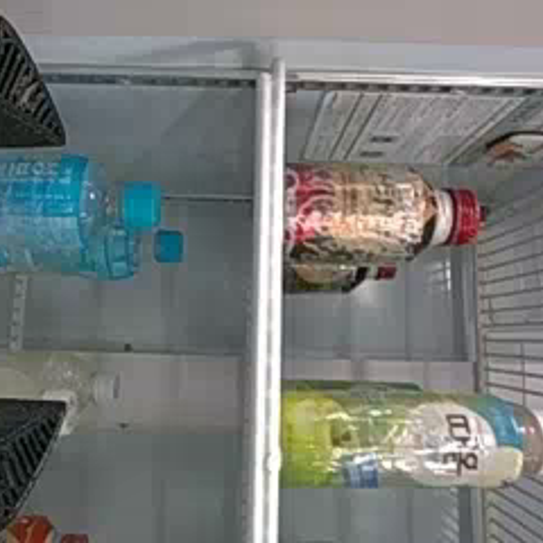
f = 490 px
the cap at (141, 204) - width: 0.9 inches.
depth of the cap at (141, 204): 12.6 inches.
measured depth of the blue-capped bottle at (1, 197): 12.1 inches.
